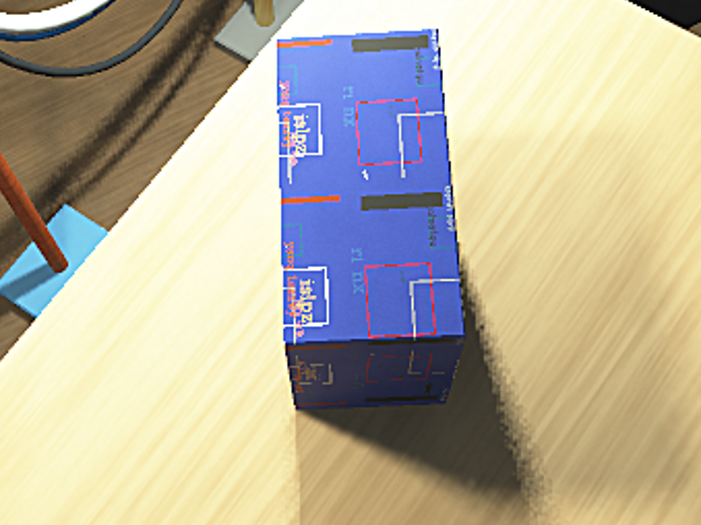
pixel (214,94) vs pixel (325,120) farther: Pixel (214,94).
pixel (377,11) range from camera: 0.497 meters.
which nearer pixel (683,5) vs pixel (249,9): Pixel (683,5).
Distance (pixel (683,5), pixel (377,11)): 0.502 meters.
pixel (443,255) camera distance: 0.357 meters.
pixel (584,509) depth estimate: 0.397 meters.
